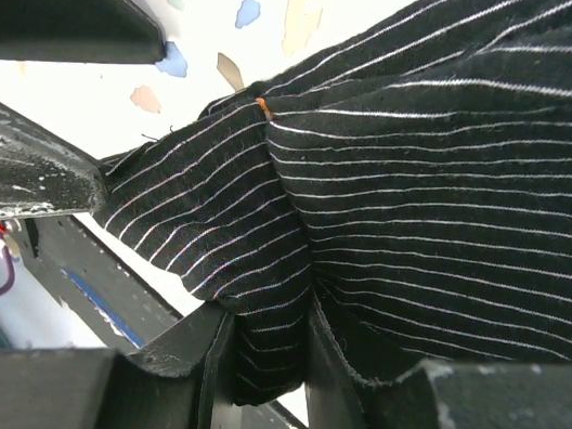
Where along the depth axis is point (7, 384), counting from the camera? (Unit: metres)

Point (7, 384) sits about 0.032 metres away.

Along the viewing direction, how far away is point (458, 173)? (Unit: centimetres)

Point (458, 173) sits about 9.2 centimetres away.

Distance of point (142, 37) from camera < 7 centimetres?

no

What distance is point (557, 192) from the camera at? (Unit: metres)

0.084 metres.

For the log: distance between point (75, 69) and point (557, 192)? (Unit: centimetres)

Around 20.2 centimetres.

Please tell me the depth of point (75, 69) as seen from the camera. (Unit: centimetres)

Estimated at 20.0 centimetres.

